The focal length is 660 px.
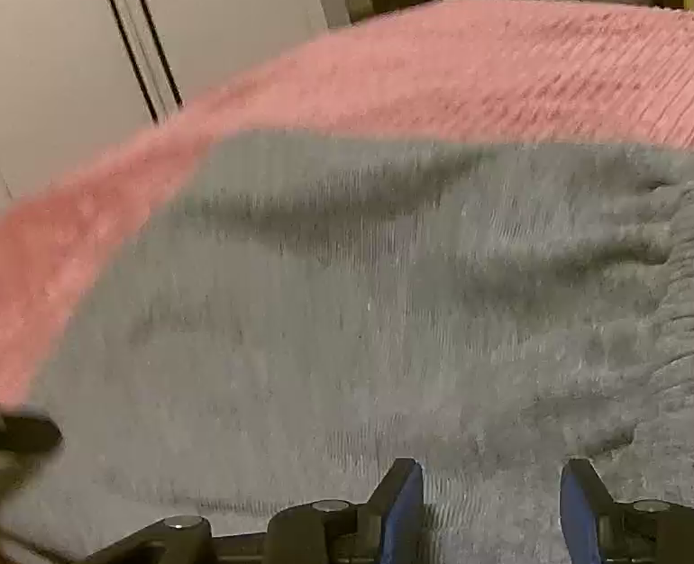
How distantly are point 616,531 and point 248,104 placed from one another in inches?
25.75

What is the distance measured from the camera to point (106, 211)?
0.594 metres

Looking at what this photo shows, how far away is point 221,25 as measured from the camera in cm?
143.6

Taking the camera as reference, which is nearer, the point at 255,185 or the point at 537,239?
the point at 537,239

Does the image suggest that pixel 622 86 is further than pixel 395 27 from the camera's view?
No

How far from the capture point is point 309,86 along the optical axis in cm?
66.3

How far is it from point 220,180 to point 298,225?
61 mm

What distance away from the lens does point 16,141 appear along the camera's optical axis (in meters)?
1.293

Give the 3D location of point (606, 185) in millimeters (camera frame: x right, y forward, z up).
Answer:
(93, 231, 36)

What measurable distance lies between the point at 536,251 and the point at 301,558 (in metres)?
0.161

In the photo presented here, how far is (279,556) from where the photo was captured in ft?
0.274

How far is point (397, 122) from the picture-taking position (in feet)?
1.703

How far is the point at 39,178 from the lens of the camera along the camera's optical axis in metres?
1.346

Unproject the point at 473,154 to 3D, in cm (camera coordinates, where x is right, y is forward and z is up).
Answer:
(5.1, 27.2, 5.3)

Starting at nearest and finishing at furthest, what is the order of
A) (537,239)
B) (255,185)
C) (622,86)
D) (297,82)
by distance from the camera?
1. (537,239)
2. (255,185)
3. (622,86)
4. (297,82)

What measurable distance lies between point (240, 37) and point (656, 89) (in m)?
1.216

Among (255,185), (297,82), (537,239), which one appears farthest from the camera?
(297,82)

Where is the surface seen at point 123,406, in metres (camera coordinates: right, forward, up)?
(-0.080, 0.227, -0.042)

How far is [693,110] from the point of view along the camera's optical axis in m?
0.387

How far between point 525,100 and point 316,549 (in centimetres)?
45.1

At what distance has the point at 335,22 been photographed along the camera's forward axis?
158.9cm

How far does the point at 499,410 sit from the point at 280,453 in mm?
64
